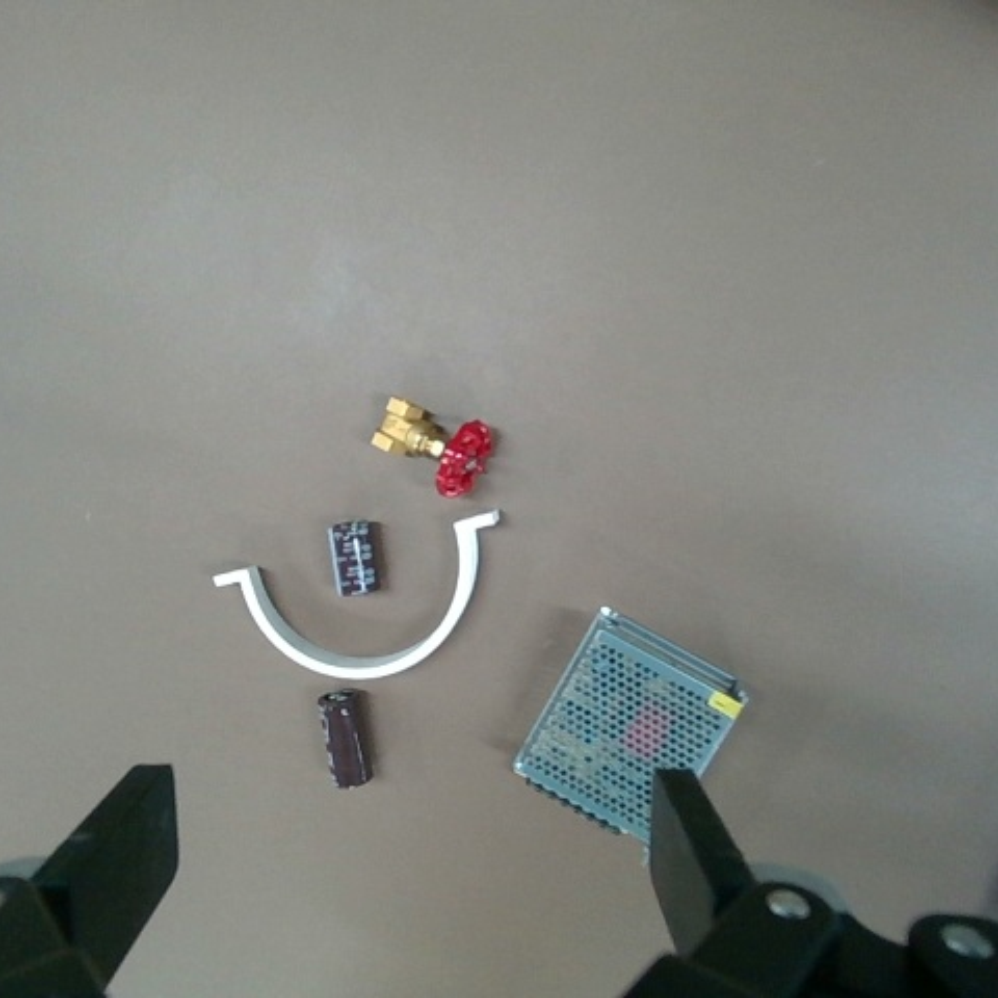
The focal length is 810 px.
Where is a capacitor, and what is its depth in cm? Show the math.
Pixel: (346, 739)
Edge pixels: (339, 691), (355, 786)
Size in the image = sqrt((355 - 339)^2 + (786 - 691)^2) = 96 px
Physical size: about 6.6 cm
Distance = focal length * physical size / size in the image = 810 * 6.6 / 96 = 55.7 cm
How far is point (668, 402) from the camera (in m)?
0.513
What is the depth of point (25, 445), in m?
0.583
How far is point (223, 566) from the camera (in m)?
0.572
